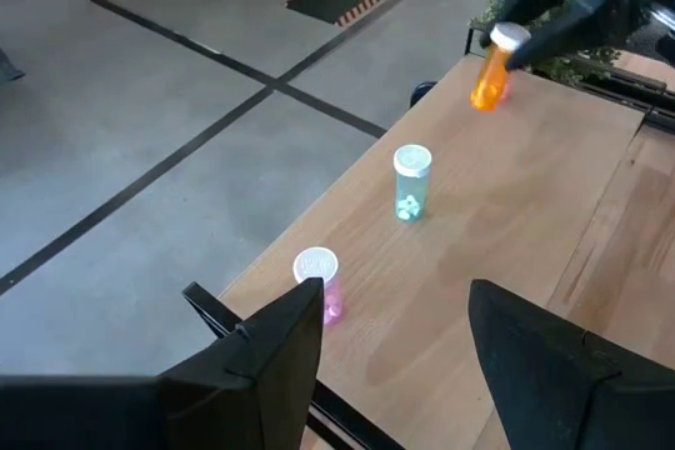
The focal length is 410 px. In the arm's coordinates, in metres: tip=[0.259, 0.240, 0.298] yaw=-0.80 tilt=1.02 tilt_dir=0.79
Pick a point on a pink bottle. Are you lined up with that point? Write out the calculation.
Pink bottle: pixel (316, 260)
Going straight down, the gripper lands at: (398, 432)
Error right in the picture ≈ -0.044 m
Error up in the picture ≈ 0.079 m
Picture right, in the arm's axes = (cos(yaw), sin(yaw)) = (cos(-0.80), sin(-0.80)) = (0.697, -0.717)
Picture up, in the arm's axes = (-sin(yaw), cos(yaw)) = (0.717, 0.697)
Move = error right × picture right + error up × picture up = -0.044 × (0.697, -0.717) + 0.079 × (0.717, 0.697) = (0.026, 0.087) m
New position = tip + move = (0.259, 0.240) + (0.026, 0.087) = (0.285, 0.327) m
Distance to move = √(0.026² + 0.087²) = 0.091 m
Lined up (within 0.02 m)? 0.091 ≥ 0.02, so no
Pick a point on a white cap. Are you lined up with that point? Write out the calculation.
White cap: pixel (413, 155)
Going straight down, the gripper lands at: (398, 432)
Error right in the picture ≈ 0.018 m
Error up in the picture ≈ 0.166 m
Picture right, in the arm's axes = (cos(yaw), sin(yaw)) = (cos(-0.80), sin(-0.80)) = (0.697, -0.717)
Picture up, in the arm's axes = (-sin(yaw), cos(yaw)) = (0.717, 0.697)
Move = error right × picture right + error up × picture up = 0.018 × (0.697, -0.717) + 0.166 × (0.717, 0.697) = (0.132, 0.103) m
New position = tip + move = (0.259, 0.240) + (0.132, 0.103) = (0.391, 0.343) m
Distance to move = √(0.132² + 0.103²) = 0.167 m
Lined up (within 0.02 m)? 0.167 ≥ 0.02, so no
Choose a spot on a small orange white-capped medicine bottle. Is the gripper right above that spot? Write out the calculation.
Small orange white-capped medicine bottle: pixel (510, 35)
Going straight down, the gripper lands at: (398, 432)
Error right in the picture ≈ 0.089 m
Error up in the picture ≈ 0.231 m
Picture right, in the arm's axes = (cos(yaw), sin(yaw)) = (cos(-0.80), sin(-0.80)) = (0.697, -0.717)
Picture up, in the arm's axes = (-sin(yaw), cos(yaw)) = (0.717, 0.697)
Move = error right × picture right + error up × picture up = 0.089 × (0.697, -0.717) + 0.231 × (0.717, 0.697) = (0.228, 0.097) m
New position = tip + move = (0.259, 0.240) + (0.228, 0.097) = (0.487, 0.337) m
Distance to move = √(0.228² + 0.097²) = 0.248 m
Lined up (within 0.02 m)? 0.248 ≥ 0.02, so no
